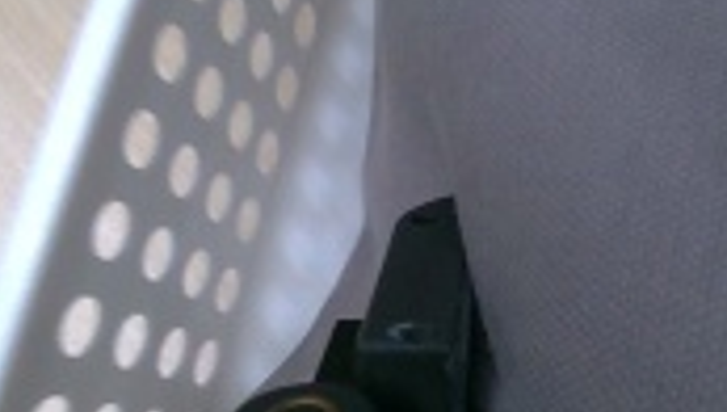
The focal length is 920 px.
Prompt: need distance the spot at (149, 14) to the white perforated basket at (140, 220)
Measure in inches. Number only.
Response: 1.2

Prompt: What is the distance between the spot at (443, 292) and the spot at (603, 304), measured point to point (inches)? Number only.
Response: 0.6

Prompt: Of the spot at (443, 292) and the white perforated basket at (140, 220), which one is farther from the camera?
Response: white perforated basket at (140, 220)

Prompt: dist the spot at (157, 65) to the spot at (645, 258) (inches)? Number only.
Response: 3.5

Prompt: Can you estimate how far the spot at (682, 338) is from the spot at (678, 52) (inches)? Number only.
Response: 1.0

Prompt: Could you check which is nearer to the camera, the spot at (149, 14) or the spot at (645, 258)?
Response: spot at (645, 258)

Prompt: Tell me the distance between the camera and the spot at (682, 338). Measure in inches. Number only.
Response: 2.9

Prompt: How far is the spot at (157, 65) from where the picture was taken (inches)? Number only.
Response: 5.6

